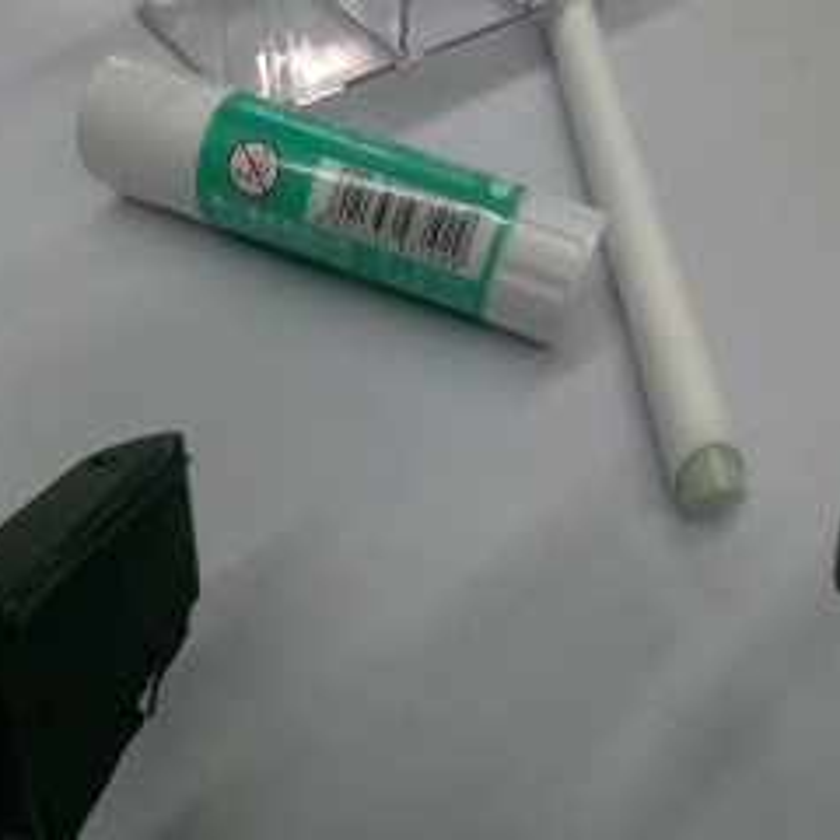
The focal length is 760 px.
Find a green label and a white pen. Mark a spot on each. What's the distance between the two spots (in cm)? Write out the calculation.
Green label: at (316, 187), depth ≈ 13.1 cm
White pen: at (680, 390), depth ≈ 12.9 cm
Difference in the image plane ≈ 7.2 cm
Depth difference = 13.1 - 12.9 = 0.2 cm
Distance = √(difference in the image plane² + depth difference²) = √(7.2² + 0.2²) = 7.2 cm
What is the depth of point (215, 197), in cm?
13.8
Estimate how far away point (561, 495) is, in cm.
12.7
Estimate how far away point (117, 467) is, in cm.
7.9
